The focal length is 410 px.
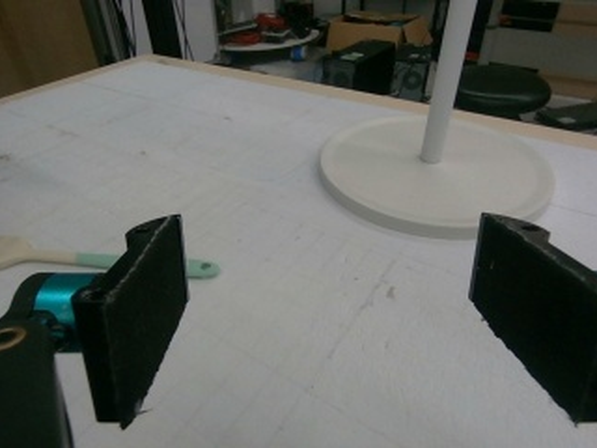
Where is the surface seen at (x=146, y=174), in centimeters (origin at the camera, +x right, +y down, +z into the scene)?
(-15.0, -4.9, 39.5)

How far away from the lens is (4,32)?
1.591 m

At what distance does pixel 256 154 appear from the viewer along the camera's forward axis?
424 mm

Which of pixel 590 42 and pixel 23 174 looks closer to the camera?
pixel 23 174

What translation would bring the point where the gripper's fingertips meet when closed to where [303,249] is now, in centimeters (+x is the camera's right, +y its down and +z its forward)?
(-0.3, 1.2, 18.9)

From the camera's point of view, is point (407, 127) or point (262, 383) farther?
point (407, 127)

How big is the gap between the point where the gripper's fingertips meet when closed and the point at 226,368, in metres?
0.140

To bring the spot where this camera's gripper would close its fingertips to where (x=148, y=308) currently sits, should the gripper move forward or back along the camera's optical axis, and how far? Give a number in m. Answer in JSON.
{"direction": "back", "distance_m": 0.034}

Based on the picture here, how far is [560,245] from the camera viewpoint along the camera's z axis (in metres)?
0.302

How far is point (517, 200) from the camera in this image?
0.327 m

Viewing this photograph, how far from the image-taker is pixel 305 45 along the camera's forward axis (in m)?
3.071

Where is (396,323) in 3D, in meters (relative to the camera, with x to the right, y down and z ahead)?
(0.059, 0.060, 0.246)

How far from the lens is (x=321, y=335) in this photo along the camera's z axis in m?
0.239

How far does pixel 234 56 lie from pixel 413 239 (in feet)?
9.833

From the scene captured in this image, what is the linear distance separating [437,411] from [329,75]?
5.799ft

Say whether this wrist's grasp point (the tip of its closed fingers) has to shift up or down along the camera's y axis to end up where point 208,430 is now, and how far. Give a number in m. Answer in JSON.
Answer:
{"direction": "down", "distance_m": 0.094}

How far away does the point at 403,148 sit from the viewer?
0.402 meters

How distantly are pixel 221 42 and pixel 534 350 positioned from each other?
309.5 cm

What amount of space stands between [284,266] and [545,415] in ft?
0.557

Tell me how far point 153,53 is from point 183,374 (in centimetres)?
155.0

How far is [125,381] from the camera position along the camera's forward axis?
0.224 ft

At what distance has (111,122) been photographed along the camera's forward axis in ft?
1.649

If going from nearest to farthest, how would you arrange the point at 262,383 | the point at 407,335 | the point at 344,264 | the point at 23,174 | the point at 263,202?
1. the point at 262,383
2. the point at 407,335
3. the point at 344,264
4. the point at 263,202
5. the point at 23,174

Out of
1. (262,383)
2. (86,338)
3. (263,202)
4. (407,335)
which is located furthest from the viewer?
(263,202)

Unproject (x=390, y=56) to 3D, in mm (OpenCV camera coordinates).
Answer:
(426, -775, 1884)

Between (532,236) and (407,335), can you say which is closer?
(532,236)

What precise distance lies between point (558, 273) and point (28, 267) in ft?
1.075
